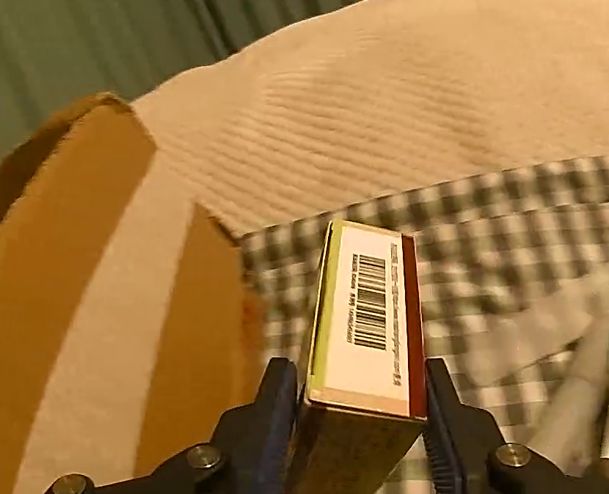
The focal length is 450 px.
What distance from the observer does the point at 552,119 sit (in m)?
0.228

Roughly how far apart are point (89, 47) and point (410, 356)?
142.9 cm

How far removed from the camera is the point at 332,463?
0.356ft

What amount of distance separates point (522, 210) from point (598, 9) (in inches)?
9.33

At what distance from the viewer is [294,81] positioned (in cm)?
34.2

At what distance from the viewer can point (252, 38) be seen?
6.324 feet

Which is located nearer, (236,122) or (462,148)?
(462,148)

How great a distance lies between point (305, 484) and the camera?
0.384 ft

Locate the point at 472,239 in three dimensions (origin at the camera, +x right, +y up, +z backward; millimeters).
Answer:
(79, 4, -204)

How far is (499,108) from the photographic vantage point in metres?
0.247

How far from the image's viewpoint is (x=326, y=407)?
0.095 metres

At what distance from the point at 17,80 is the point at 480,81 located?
111.2 cm

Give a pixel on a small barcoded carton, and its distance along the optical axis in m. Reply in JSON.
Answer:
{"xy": [371, 333], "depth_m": 0.111}

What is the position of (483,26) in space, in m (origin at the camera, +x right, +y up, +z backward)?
(0.132, 0.170, -0.297)

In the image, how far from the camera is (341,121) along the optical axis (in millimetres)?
294

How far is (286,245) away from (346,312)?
0.140 metres

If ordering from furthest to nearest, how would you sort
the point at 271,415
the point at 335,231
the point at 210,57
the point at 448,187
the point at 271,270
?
the point at 210,57 → the point at 271,270 → the point at 448,187 → the point at 335,231 → the point at 271,415

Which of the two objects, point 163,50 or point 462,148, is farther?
point 163,50

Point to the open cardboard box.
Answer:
(27, 341)
